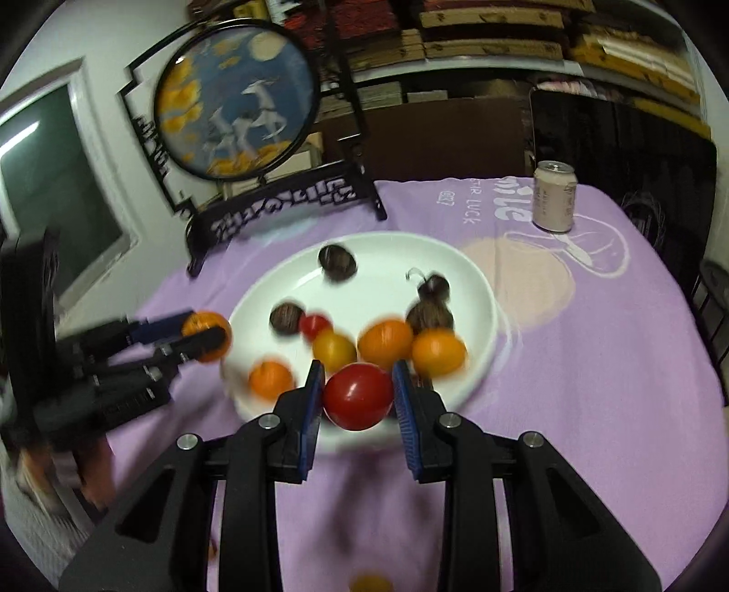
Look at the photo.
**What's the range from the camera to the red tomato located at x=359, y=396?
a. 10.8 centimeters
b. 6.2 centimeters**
a

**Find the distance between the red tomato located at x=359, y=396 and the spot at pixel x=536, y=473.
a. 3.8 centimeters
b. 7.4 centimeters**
b

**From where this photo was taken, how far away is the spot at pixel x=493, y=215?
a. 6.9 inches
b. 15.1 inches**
b

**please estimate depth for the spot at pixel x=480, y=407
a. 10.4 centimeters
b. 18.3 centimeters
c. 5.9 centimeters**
b

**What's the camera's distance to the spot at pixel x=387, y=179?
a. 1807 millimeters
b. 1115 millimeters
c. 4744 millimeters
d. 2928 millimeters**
b

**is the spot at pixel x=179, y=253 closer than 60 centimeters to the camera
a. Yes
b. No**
b

